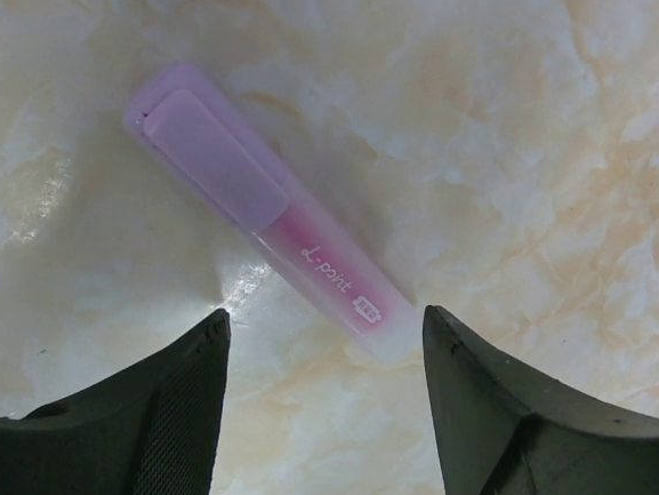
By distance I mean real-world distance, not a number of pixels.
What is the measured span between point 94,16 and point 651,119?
186mm

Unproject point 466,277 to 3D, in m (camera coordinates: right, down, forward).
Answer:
(0.051, 0.011, 0.186)

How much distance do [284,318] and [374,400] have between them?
5.8 centimetres

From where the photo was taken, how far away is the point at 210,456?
11.9 centimetres

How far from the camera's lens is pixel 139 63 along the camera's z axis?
12.4 centimetres

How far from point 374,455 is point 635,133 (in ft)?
0.540

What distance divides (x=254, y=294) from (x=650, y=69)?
15.8cm

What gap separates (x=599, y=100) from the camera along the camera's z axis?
0.559 feet

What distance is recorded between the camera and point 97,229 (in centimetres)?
13.8

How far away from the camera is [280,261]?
146 millimetres

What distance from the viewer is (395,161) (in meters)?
0.157

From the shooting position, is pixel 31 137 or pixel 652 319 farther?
pixel 652 319

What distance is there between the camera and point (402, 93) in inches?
5.83

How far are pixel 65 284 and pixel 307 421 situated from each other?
102 millimetres

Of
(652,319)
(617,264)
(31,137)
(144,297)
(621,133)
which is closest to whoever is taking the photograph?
(31,137)

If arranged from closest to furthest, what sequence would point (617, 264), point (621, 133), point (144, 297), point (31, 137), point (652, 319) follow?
point (31, 137) → point (144, 297) → point (621, 133) → point (617, 264) → point (652, 319)

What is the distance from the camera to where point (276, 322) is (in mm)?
168

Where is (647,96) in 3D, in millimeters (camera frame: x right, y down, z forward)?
(114, -54, 176)

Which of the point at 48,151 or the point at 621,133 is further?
the point at 621,133

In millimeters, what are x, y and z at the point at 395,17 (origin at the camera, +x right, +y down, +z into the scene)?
(19, -64, 139)

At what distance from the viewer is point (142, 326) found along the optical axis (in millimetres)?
154

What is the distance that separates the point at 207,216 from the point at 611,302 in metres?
0.179

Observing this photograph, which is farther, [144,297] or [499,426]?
[144,297]
